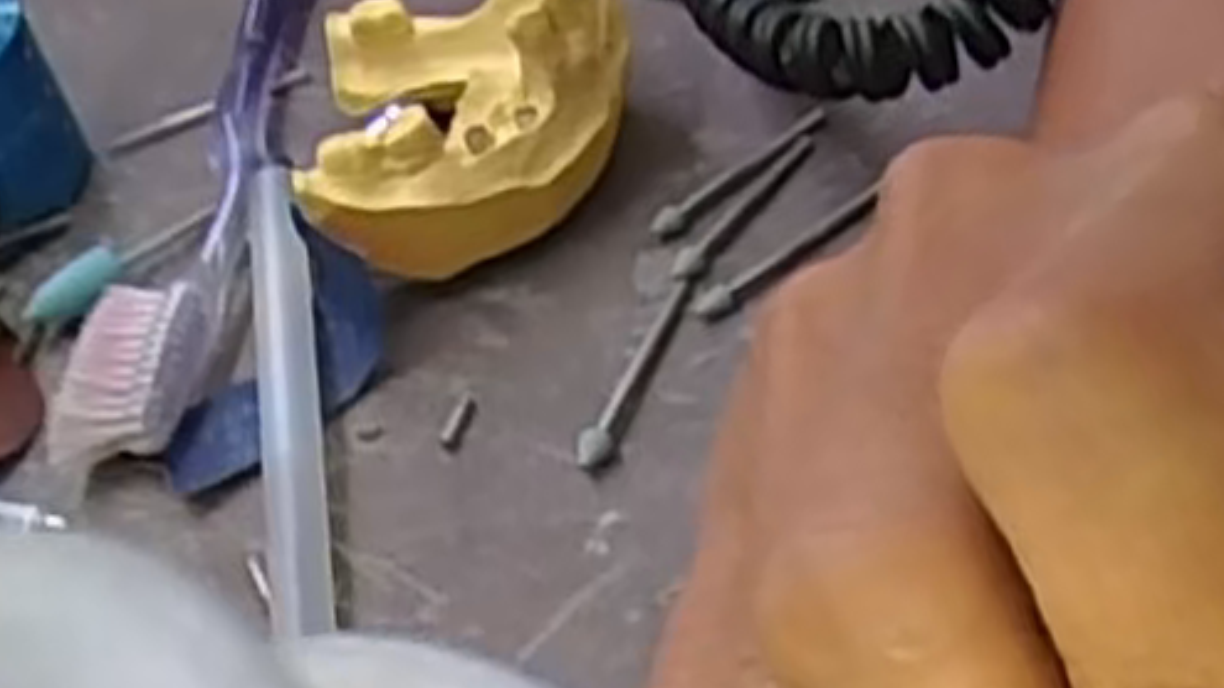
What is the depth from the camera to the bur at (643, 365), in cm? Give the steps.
Opposite edges: (682, 279), (584, 472)
Physical size parallel to the image plane ≈ 3.4 cm
Apparent size = √((682 − 584)² + (472 − 279)²) = 216 px
Focal length ≈ 1880 px
Distance from the camera = focal length × physical size ÷ apparent size = 1880 × 3.4 ÷ 216 = 29.6 cm
